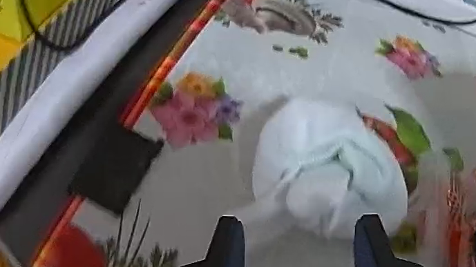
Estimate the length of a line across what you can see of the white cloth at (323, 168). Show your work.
Real size ≈ 6.5 cm
Edges: (252, 173), (398, 164)
Size in the image = √((398 - 252)² + (173 - 164)²) = 146 px
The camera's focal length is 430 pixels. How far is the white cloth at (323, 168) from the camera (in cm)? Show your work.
Depth = focal length · real size / size in the image = 430 · 6.5 / 146 = 19.1 cm
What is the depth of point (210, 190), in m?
0.208
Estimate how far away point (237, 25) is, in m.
0.303
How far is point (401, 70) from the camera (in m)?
0.317
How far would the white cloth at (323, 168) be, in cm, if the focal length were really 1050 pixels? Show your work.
Depth = focal length · real size / size in the image = 1050 · 6.5 / 146 = 46.7 cm
